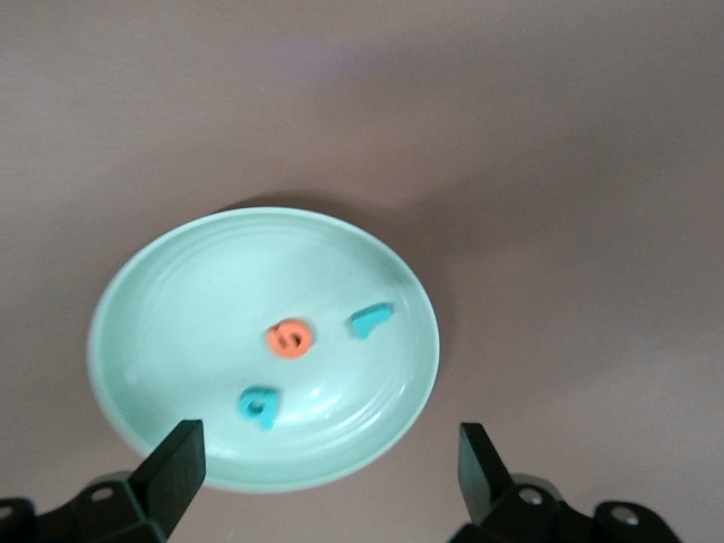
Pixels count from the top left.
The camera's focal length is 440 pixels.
Operator: Which side of the fingers is the blue plate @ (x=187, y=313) on, and how far over?
Robot: left by 0.092 m
Operator: How far does the hand need to go straight ahead to be even with the blue plate?
Robot: 0.096 m
